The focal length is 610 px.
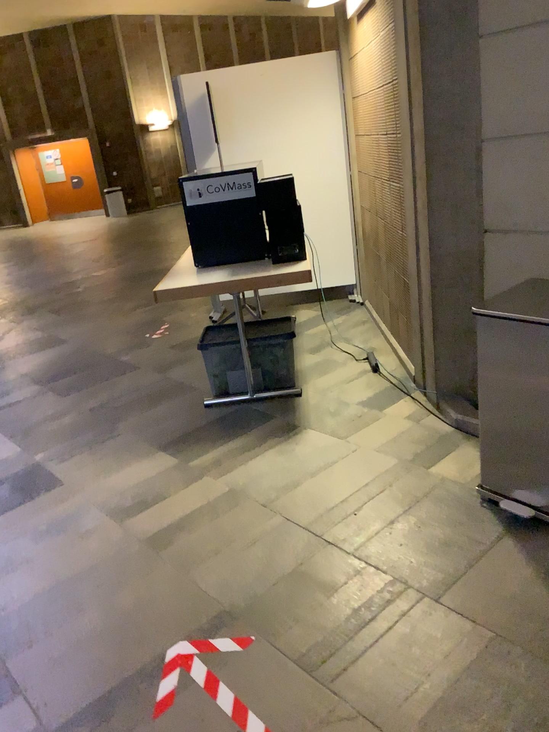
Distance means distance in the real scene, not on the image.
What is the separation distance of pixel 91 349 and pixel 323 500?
2.97m

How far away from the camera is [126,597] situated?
2.08 meters

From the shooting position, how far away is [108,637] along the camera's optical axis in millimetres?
1912

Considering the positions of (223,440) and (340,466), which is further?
(223,440)

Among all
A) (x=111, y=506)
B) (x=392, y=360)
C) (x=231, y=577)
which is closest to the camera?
(x=231, y=577)

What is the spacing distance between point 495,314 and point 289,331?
168 centimetres

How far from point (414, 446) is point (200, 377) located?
5.48 feet

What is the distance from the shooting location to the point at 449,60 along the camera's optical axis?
2.53 m

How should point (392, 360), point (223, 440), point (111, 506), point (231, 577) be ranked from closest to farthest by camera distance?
1. point (231, 577)
2. point (111, 506)
3. point (223, 440)
4. point (392, 360)

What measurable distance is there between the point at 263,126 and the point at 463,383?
2890 mm

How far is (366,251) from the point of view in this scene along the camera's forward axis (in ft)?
14.7

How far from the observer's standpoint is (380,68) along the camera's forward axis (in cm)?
322

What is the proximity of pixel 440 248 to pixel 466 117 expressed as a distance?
0.58 metres

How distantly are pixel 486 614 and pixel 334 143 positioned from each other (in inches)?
156

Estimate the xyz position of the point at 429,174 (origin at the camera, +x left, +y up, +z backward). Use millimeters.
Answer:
(-700, 825, -2732)

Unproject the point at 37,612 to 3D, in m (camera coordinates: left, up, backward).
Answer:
(0.80, -0.87, -2.07)

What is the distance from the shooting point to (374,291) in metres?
4.49

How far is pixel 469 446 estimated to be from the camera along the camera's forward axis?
8.84ft

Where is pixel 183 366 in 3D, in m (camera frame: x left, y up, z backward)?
(0.63, -0.06, -4.23)

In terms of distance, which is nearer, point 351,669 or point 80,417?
point 351,669

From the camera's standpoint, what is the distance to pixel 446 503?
2330 millimetres

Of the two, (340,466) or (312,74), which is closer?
(340,466)

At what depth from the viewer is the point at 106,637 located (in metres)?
1.91
